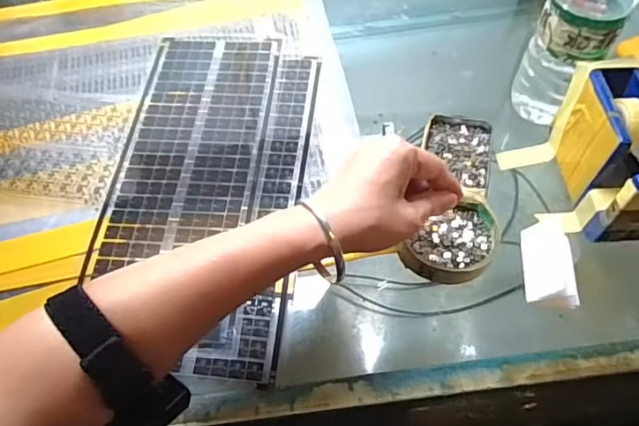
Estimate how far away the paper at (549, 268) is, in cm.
39.2
